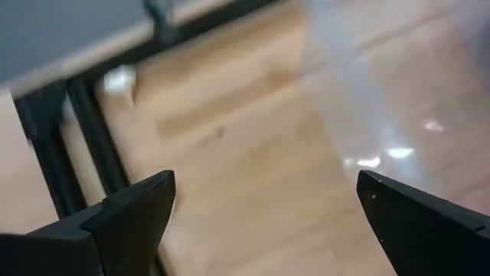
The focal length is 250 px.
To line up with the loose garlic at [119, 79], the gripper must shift left.
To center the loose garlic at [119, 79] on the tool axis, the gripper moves 15.1 cm to the left and 2.6 cm up.
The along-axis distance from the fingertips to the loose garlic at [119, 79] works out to 18.1 cm.
